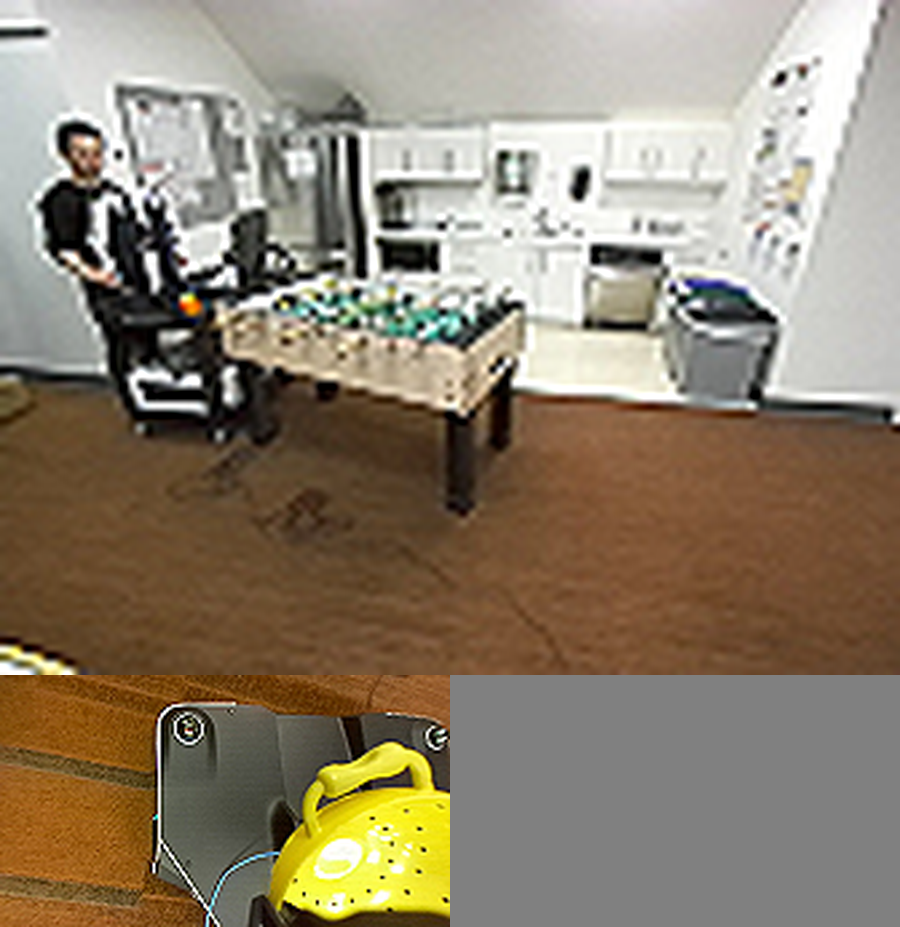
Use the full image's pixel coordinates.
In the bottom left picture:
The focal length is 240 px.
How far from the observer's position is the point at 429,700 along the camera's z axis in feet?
2.988

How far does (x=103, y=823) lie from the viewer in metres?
0.671

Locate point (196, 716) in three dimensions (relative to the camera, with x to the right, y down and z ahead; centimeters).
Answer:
(-5.2, -15.8, 45.4)

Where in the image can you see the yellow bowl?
(365, 858)

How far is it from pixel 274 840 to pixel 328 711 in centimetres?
59.6

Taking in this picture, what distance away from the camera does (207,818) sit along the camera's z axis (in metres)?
0.434

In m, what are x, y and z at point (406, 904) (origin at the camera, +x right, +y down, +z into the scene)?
(0.105, 0.060, 0.141)

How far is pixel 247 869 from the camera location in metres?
0.427

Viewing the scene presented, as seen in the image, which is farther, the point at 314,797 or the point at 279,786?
the point at 279,786

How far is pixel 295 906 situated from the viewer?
5.46 inches

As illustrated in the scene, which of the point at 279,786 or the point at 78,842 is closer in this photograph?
the point at 279,786

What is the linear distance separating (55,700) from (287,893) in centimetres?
79.6

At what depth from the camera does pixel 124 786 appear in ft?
2.248

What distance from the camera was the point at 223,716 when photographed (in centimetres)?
46.5

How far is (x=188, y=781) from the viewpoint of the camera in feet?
1.444

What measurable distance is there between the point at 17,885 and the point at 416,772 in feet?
2.771

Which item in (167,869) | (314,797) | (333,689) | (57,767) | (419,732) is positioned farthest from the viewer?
(333,689)

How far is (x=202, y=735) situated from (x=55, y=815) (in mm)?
487
